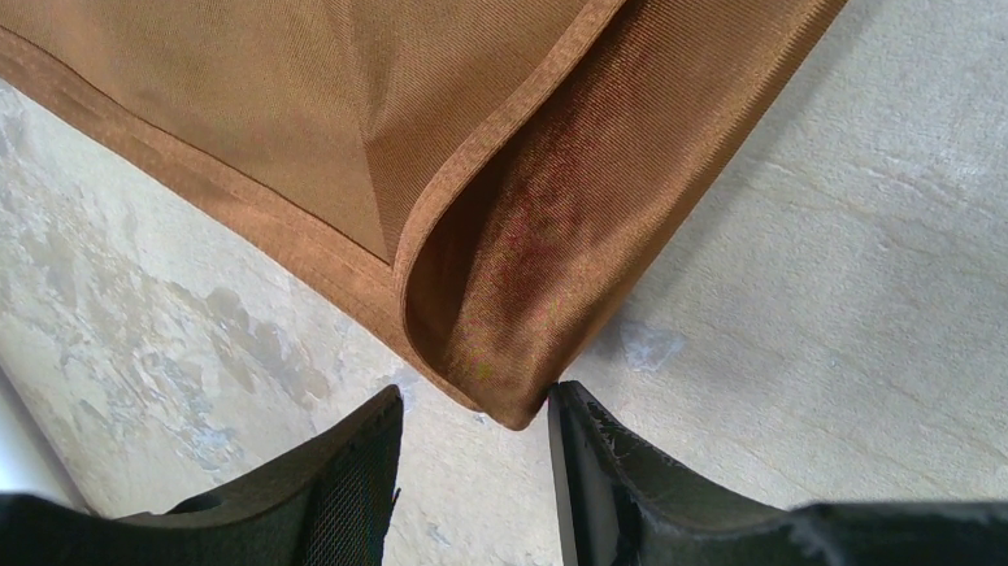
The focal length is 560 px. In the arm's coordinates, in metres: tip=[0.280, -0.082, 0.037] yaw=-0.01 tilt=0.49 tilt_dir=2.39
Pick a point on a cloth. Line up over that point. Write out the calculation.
Cloth: pixel (461, 142)
Spot straight below the gripper: (484, 394)
Gap right in the image ≈ -0.011 m
Gap up in the image ≈ 0.062 m
Image right, in the arm's axes = (cos(yaw), sin(yaw)) = (cos(-0.01), sin(-0.01)) = (1.000, -0.010)
Image up, in the arm's axes = (-sin(yaw), cos(yaw)) = (0.010, 1.000)
Move = gap right · image right + gap up · image up = -0.011 · (1.000, -0.010) + 0.062 · (0.010, 1.000) = (-0.010, 0.062) m
New position = tip + move = (0.280, -0.082) + (-0.010, 0.062) = (0.270, -0.020) m
Length of the move = √((-0.010)² + 0.062²) = 0.063 m
Lined up before moving (within 0.02 m)? 0.063 ≥ 0.02, so no
